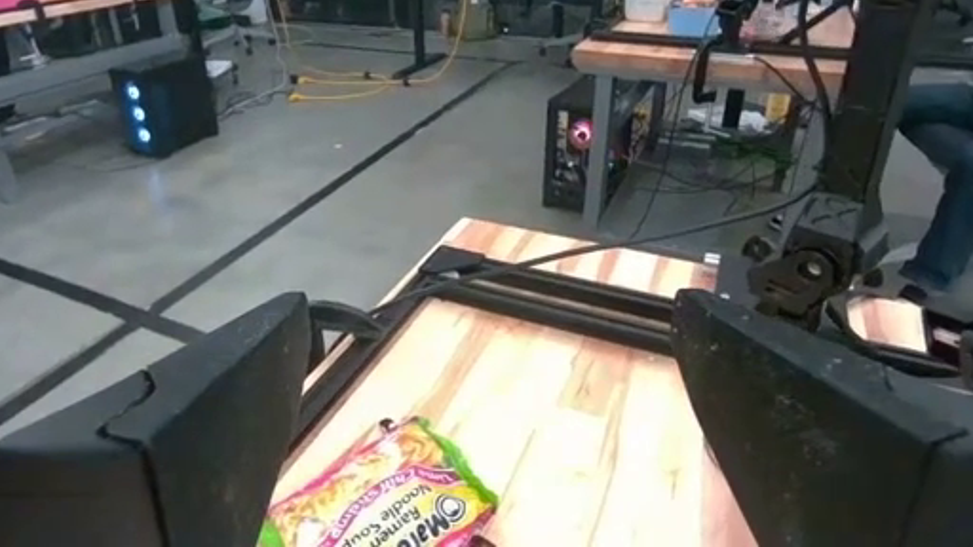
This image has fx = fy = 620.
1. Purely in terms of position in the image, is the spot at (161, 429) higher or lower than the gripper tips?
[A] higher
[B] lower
B
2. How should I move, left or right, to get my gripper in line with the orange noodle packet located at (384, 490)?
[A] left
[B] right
A
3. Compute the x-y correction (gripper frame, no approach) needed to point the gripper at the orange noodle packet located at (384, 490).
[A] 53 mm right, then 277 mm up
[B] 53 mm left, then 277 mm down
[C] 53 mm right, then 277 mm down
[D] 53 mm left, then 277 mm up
B
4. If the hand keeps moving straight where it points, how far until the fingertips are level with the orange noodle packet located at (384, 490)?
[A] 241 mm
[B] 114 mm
A
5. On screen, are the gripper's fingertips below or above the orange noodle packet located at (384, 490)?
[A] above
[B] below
A
